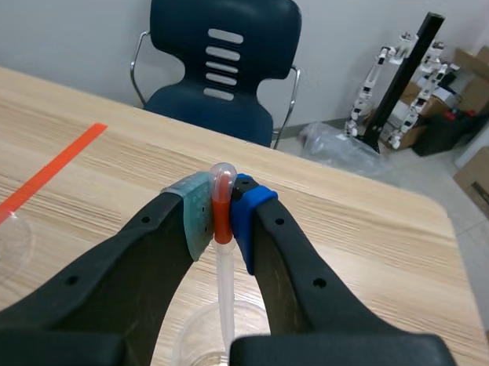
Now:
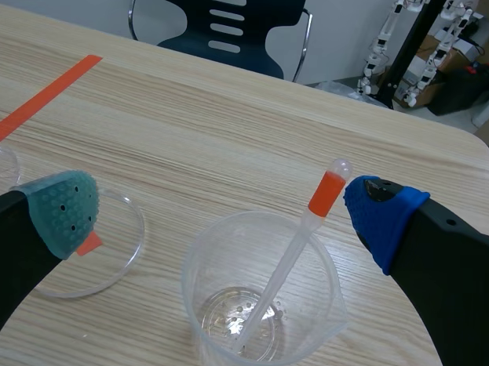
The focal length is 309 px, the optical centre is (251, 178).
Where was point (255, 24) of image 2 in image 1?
[248, 76]
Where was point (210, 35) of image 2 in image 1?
[206, 83]
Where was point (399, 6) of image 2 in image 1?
[381, 59]
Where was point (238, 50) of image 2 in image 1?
[231, 98]
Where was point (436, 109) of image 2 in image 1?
[419, 150]
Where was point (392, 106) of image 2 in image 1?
[378, 147]
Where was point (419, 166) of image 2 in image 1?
[383, 233]
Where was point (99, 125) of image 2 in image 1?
[102, 194]
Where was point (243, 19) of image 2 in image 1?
[237, 71]
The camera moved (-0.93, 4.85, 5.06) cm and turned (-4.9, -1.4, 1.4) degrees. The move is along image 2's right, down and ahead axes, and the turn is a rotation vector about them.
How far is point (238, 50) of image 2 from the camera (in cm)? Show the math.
Same point in image 1: (231, 98)
Lens distortion: small
Corrected for the turn = (231, 98) rotated by (4.9, 1.4, -1.4) degrees = (236, 70)
Shift in y = 70 - 50 = 20 px
Pixels from centre = 70 - 178 = -108 px
Depth = (focal length * move down - pixels from centre * move ahead) / shift = (309 * 4.85 - (-108) * 5.06) / 20 = (1498.65 - (-546.48)) / 20 = 2045.13 / 20 = 102.3 cm
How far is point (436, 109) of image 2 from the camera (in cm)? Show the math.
Same point in image 1: (419, 150)
Lens distortion: small
Corrected for the turn = (419, 150) rotated by (4.9, 1.4, -1.4) degrees = (430, 118)
Shift in y = 118 - 109 = 9 px, too small to triangulate
Depth by eye: about 176.1 cm
